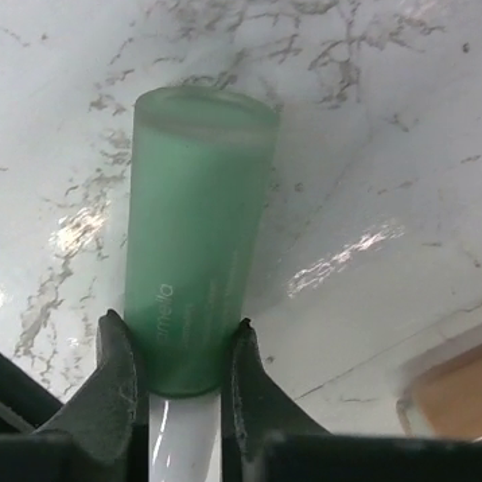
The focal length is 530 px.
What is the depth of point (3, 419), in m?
0.189
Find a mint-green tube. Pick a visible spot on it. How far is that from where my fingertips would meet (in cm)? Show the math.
Where the fingertips would meet: at (191, 337), depth: about 14.9 cm
Mint-green tube: at (205, 140), depth: about 10.0 cm
Ahead = object depth - fingertip depth = 10.0 - 14.9 = -4.9 cm
Right of the fingertips: about 0.3 cm
Down from the fingertips: about -4.4 cm
Distance = sqrt(ahead^2 + right^2 + down^2) = sqrt((-4.9)^2 + 0.3^2 + (-4.4)^2) = 6.6 cm
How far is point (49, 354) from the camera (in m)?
0.167
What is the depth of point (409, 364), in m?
0.171
